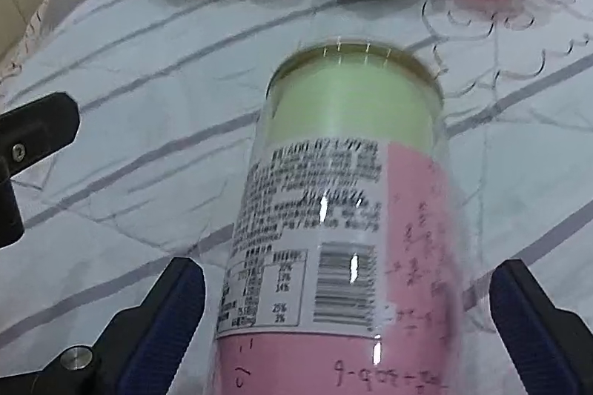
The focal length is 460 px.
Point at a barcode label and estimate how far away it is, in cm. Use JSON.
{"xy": [347, 267], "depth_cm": 9.8}
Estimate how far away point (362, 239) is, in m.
0.103
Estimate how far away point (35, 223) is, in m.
0.194
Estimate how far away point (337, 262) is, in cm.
9.9
